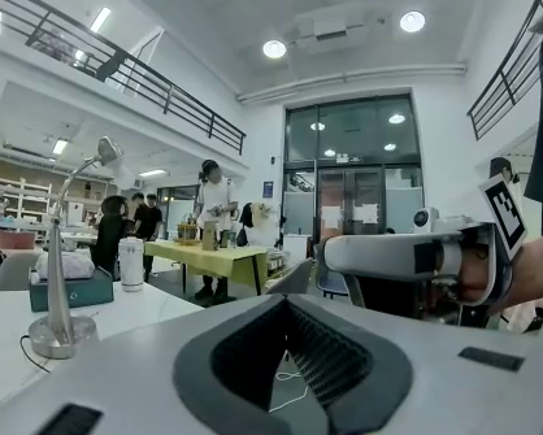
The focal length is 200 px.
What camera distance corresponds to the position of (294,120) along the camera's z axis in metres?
5.252

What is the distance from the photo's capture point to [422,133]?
347.5cm

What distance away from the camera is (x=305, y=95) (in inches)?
184.93

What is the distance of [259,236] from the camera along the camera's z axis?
16.269 feet

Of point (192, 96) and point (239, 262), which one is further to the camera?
point (192, 96)

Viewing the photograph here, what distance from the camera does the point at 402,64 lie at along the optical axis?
3.358 meters

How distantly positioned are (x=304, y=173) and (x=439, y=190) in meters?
3.217

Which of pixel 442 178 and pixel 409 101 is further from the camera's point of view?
pixel 409 101

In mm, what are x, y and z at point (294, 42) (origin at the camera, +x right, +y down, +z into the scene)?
(473, -4066, 3560)

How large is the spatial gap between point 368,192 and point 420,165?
1.400 metres

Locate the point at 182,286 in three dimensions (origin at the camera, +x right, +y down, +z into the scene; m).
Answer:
(-1.277, 0.996, 2.666)

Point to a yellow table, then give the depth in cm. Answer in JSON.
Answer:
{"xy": [212, 249], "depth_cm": 176.8}

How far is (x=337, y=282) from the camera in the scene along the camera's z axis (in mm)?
1885

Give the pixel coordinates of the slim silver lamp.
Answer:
(60, 272)

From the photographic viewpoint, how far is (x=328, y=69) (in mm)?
4192

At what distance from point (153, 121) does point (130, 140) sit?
2.229 ft

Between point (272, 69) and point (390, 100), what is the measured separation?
3445mm

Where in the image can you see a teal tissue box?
(82, 288)

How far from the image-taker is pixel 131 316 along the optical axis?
1.483 ft

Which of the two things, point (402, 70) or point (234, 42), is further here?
point (234, 42)

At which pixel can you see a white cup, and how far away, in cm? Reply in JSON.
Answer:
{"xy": [131, 264], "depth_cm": 60.6}
